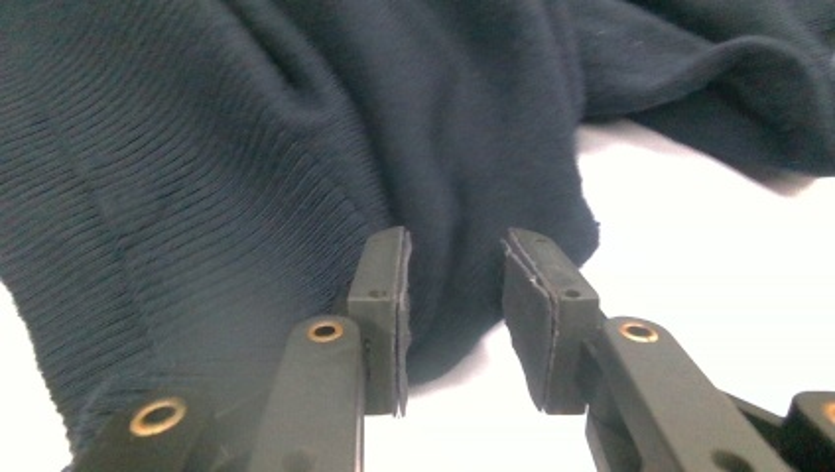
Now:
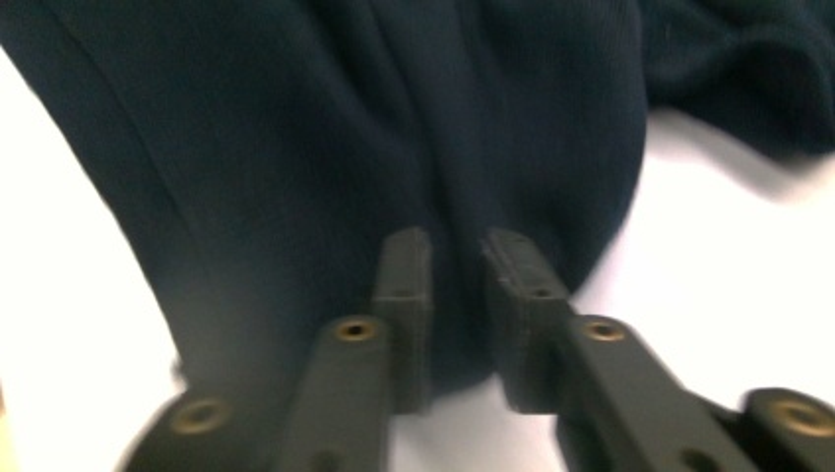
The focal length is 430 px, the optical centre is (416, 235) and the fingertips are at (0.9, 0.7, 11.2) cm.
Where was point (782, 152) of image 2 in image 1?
[769, 171]
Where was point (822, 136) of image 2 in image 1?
[823, 156]
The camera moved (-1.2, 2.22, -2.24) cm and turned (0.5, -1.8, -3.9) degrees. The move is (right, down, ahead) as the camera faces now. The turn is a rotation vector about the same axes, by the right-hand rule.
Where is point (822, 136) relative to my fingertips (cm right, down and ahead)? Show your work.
Same point in image 1: (823, 156)
Lens distortion: small
With the camera's turn undone = (823, 156) rotated by (-0.5, 1.8, 3.9) degrees = (853, 187)
Disparity in y = 187 − 136 = 51 px
Pixels from centre = 187 − 235 = -48 px
Depth = (focal length × move down − pixels from centre × move ahead) / disparity = (430 × 2.22 − (-48) × (-2.24)) / 51 = (954.6 − 107.52) / 51 = 847.08 / 51 = 16.6 cm
Right of the camera = (x − centre x) × depth / focal length = (822 − 416) × 16.6 / 430 = 15.7 cm
Down from the camera = (y − centre y) × depth / focal length = (136 − 235) × 16.6 / 430 = -3.8 cm
From the fingertips = (right, down, depth) − fingertips = (15.7, -3.8, 16.6) − (0.9, 0.7, 11.2) = (14.8, -4.5, 5.4) cm
Between the fingers? no
